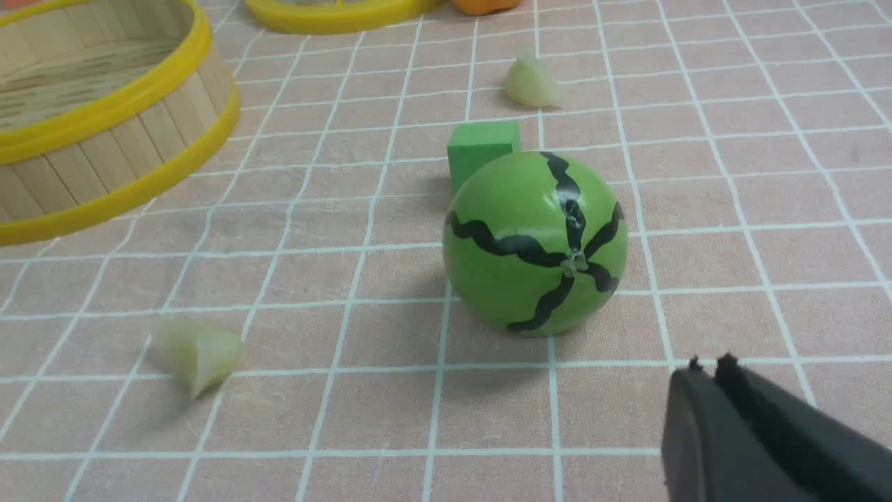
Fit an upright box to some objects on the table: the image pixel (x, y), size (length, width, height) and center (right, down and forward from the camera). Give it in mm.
green striped watermelon ball: [534, 243]; [70, 46, 78]; [37, 7, 260] mm

